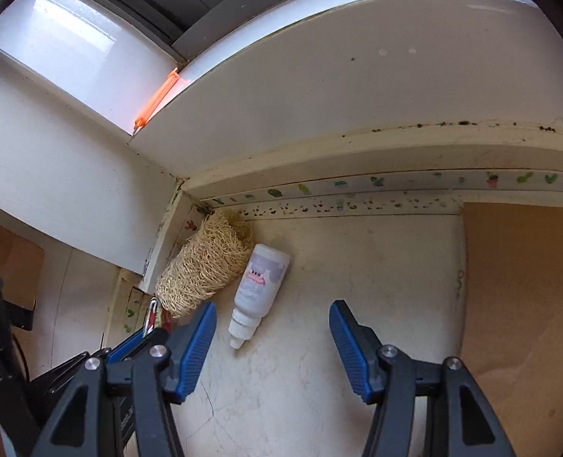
Q: what is distance of the small dropper bottle at <258, 286> to the camera
(in centimeters) Just the number.
A: 14.1
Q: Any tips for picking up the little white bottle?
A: Grip the body gently, don't squeeze.
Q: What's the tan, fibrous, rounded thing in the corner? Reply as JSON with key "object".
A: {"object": "loofah-like fibrous scrubber"}
Q: Compare the depth of the point at <328, 357> and the point at <91, 190>. Which is farther?
A: point at <91, 190>
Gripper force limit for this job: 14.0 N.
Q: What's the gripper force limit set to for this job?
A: The gripper force limit is 14.0 N.
Q: By what amount is the point at <406, 109> deeper than the point at <127, 387>? (in centimeters) Just the number.
A: 3.9
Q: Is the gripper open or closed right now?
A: The gripper is open.
